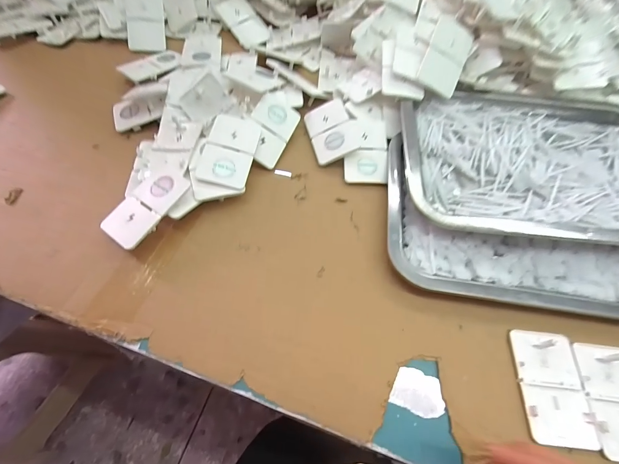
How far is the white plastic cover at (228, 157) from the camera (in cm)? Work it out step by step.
Endpoints: (239, 117), (218, 185)
Physical size: about 7.8 cm
Size in the image = sqrt((239 - 218)^2 + (185 - 117)^2) = 71 px
Focal length: about 300 px
Distance = focal length * physical size / size in the image = 300 * 7.8 / 71 = 33.0 cm
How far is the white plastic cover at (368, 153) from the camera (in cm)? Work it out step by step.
Endpoints: (365, 118), (365, 184)
Physical size: about 7.9 cm
Size in the image = 184 - 118 = 66 px
Distance = focal length * physical size / size in the image = 300 * 7.9 / 66 = 35.9 cm
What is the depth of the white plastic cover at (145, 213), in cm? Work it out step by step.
Endpoints: (113, 240), (180, 173)
Physical size: about 9.4 cm
Size in the image = sqrt((180 - 113)^2 + (240 - 173)^2) = 95 px
Distance = focal length * physical size / size in the image = 300 * 9.4 / 95 = 29.7 cm
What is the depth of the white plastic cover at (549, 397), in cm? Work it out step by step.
Endpoints: (533, 331), (568, 447)
Physical size: about 10.2 cm
Size in the image = sqrt((568 - 533)^2 + (447 - 331)^2) = 121 px
Distance = focal length * physical size / size in the image = 300 * 10.2 / 121 = 25.3 cm
